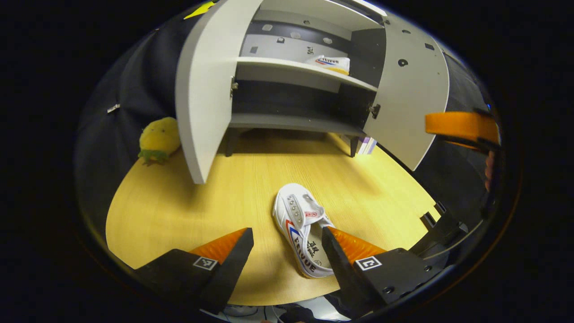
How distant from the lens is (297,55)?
1.519 feet

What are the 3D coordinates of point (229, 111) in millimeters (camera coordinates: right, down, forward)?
(-136, -136, 303)

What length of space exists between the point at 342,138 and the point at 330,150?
0.190 m

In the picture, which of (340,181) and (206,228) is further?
(340,181)

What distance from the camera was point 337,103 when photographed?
2.072 ft

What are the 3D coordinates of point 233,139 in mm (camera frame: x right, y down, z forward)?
(-153, -73, 388)

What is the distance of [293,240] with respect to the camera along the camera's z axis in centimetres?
19.6

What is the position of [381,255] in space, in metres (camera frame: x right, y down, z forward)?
(0.071, 0.079, 0.066)

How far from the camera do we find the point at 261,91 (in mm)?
548

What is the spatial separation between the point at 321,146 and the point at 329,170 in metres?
0.168

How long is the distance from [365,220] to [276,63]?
1.574ft

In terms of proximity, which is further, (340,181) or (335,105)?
(335,105)

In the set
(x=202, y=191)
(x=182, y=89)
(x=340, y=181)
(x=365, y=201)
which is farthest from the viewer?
(x=340, y=181)

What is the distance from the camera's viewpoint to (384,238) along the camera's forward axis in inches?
9.17

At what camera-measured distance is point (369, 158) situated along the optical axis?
573mm

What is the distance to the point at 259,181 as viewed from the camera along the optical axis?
34.5cm

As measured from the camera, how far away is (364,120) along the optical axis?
46.2 cm

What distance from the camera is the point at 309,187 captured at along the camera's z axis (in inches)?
13.81

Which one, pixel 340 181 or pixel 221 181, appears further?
pixel 340 181

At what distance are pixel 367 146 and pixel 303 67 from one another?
1.526 ft

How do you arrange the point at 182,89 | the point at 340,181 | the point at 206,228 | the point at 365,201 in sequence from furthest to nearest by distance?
the point at 340,181 > the point at 365,201 > the point at 206,228 > the point at 182,89

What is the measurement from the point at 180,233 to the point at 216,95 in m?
0.279

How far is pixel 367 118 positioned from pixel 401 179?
34.6 centimetres
